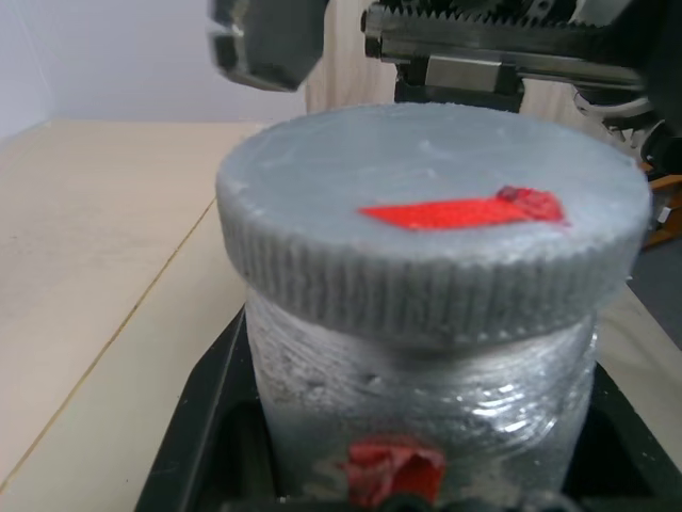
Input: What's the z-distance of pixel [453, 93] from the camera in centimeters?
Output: 9.0
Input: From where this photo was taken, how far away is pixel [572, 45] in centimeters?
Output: 7.9
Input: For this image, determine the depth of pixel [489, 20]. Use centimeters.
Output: 8.0
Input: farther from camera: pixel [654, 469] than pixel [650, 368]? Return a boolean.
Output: false
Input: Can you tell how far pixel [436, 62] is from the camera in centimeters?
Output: 8.7
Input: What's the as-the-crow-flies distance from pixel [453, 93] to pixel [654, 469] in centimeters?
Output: 7.5
